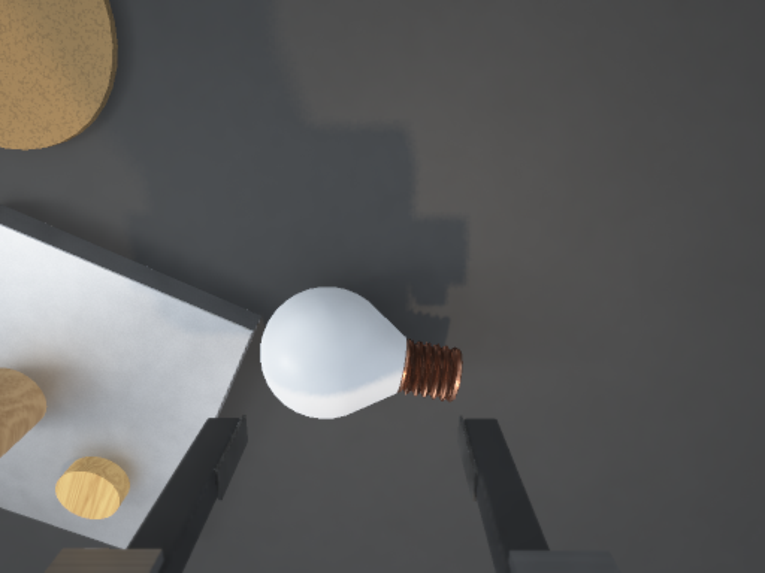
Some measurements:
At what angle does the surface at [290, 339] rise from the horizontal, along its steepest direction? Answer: 45°
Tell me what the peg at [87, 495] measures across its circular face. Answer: 3.4 cm
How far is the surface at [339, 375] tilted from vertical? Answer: 70°
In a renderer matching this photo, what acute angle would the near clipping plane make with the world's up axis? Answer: 68°
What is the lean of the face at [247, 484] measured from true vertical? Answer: 90°
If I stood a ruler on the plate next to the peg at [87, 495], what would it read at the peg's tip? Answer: 1.1 cm
